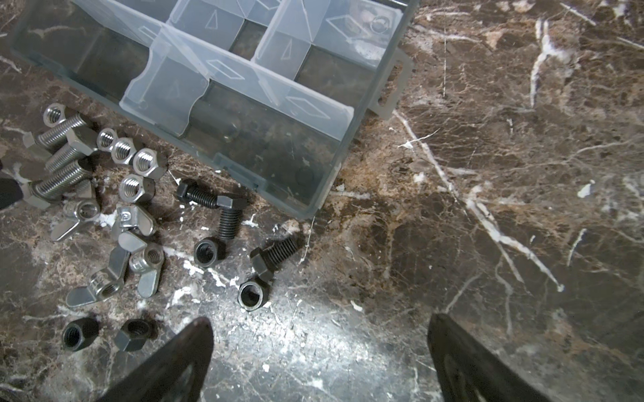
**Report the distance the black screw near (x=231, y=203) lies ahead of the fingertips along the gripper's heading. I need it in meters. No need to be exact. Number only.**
0.09

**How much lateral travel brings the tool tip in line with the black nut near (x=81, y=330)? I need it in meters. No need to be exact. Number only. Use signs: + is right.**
-0.20

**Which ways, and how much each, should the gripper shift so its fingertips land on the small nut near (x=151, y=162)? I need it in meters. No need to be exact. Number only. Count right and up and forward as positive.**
-0.15, +0.02, +0.14

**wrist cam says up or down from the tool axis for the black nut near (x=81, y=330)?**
down

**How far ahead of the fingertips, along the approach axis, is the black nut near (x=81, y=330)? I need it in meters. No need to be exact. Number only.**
0.06

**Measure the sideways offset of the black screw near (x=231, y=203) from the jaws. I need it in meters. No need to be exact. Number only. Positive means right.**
-0.07

